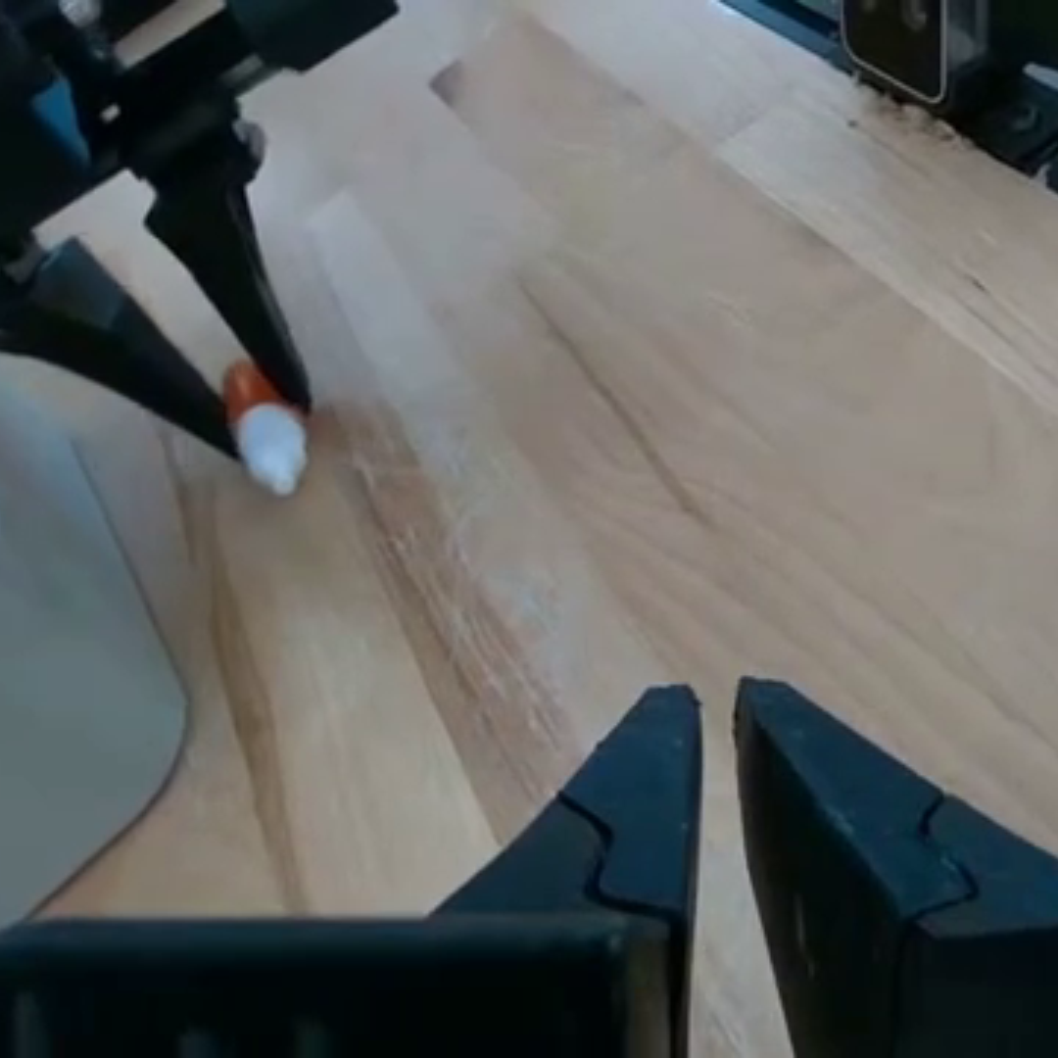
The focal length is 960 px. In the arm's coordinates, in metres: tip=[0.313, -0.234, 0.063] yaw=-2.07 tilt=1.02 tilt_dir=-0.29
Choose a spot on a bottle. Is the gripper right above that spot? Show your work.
Bottle: pixel (263, 427)
Going straight down, the gripper lands at: (807, 878)
Gap right in the image: about -0.130 m
Gap up in the image: about 0.128 m
Image right, in the arm's axes = (cos(yaw), sin(yaw)) = (cos(-2.07), sin(-2.07)) = (-0.479, -0.878)
Image up, in the arm's axes = (-sin(yaw), cos(yaw)) = (0.878, -0.479)
Move = gap right * image right + gap up * image up = -0.130 * (-0.479, -0.878) + 0.128 * (0.878, -0.479) = (0.175, 0.053) m
Target = tip + move = (0.313, -0.234) + (0.175, 0.053) = (0.488, -0.181) m
Distance to move = sqrt(0.175^2 + 0.053^2) = 0.183 m
Lined up (within 0.02 m)? 0.183 >= 0.02, so no
